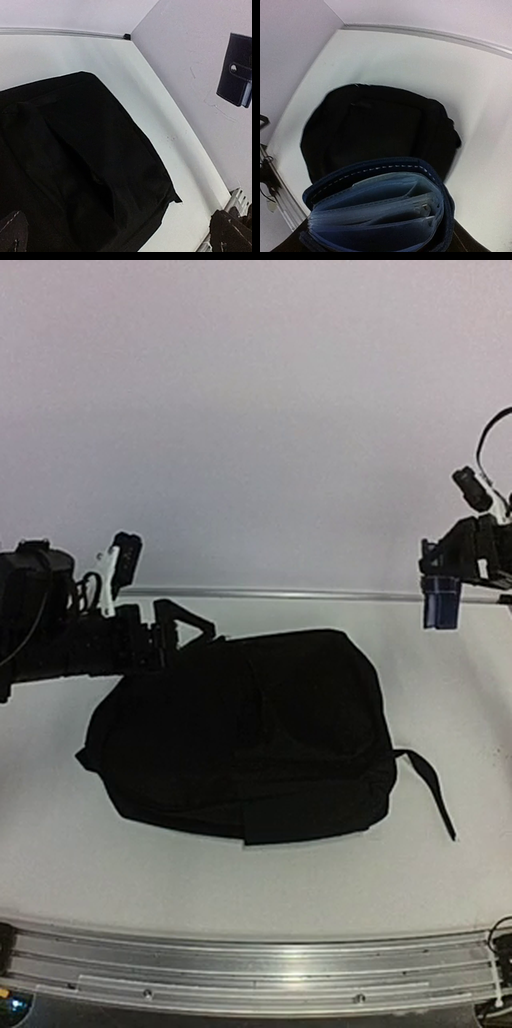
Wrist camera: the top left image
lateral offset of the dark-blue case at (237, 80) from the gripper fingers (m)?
0.168 right
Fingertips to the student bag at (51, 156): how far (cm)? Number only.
18.0
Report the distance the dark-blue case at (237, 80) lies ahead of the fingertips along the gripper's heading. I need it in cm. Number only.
21.4
